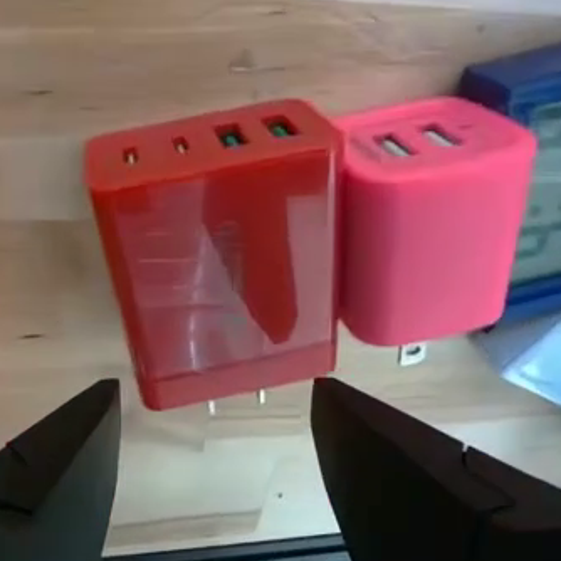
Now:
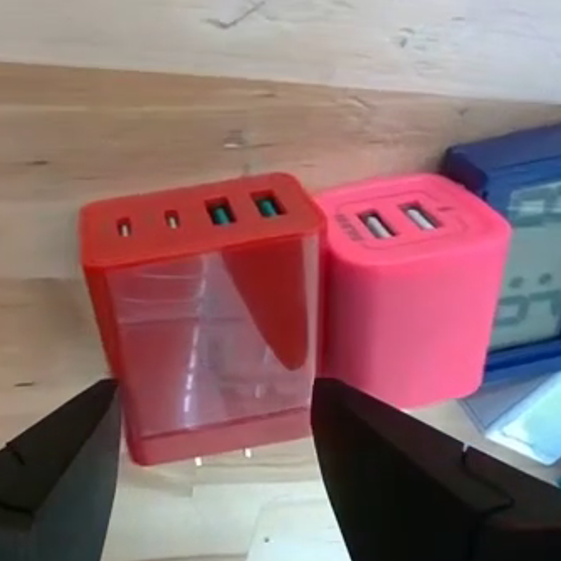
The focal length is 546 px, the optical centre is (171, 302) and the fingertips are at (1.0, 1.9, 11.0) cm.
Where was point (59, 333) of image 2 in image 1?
[65, 280]
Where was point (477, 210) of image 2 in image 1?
[500, 126]
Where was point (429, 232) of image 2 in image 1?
[450, 149]
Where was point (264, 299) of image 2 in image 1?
[278, 223]
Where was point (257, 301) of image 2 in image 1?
[271, 225]
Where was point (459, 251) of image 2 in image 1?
[483, 163]
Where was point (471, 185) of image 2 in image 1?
[491, 104]
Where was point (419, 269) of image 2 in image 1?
[440, 184]
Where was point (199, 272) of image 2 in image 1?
[209, 195]
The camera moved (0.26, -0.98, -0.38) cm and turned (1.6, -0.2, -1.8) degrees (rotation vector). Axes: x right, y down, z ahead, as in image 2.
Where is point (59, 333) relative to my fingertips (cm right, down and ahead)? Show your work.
Match in image 1: (65, 280)
Lens distortion: small
With the camera's turn undone = (65, 280) rotated by (-1.6, 0.2, 1.8) degrees = (68, 292)
Disparity in y = 292 - 333 = -41 px
Pixels from centre = 292 - 302 = -10 px
Depth = (focal length * move down - pixels from centre * move ahead) / disparity = (546 * (-0.98) - (-10) * (-0.38)) / (-41) = (-535.08 - 3.8) / (-41) = -538.88 / (-41) = 13.1 cm
Right of the camera = (x - centre x) * depth / focal length = (59 - 171) * 13.1 / 546 = -2.7 cm
Down from the camera = (y - centre y) * depth / focal length = (333 - 302) * 13.1 / 546 = 0.7 cm
Offset = (right, down, depth) - fingertips = (-2.7, 0.7, 13.1) - (1.0, 1.9, 11.0) = (-3.7, -1.2, 2.1) cm
Would the fingertips close on that exact spot? no
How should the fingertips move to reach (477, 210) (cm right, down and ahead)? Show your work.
Match in image 1: (500, 126)
Lens distortion: small
With the camera's turn undone = (500, 126) rotated by (-1.6, 0.2, 1.8) degrees = (505, 153)
Disparity in y = 153 - 210 = -57 px
Pixels from centre = 153 - 302 = -149 px
Depth = (focal length * move down - pixels from centre * move ahead) / disparity = (546 * (-0.98) - (-149) * (-0.38)) / (-57) = (-535.08 - 56.62) / (-57) = -591.7 / (-57) = 10.4 cm
Right of the camera = (x - centre x) * depth / focal length = (477 - 171) * 10.4 / 546 = 5.8 cm
Down from the camera = (y - centre y) * depth / focal length = (210 - 302) * 10.4 / 546 = -1.8 cm
Offset = (right, down, depth) - fingertips = (5.8, -1.8, 10.4) - (1.0, 1.9, 11.0) = (4.8, -3.7, -0.6) cm
Would the fingertips close on that exact spot? no
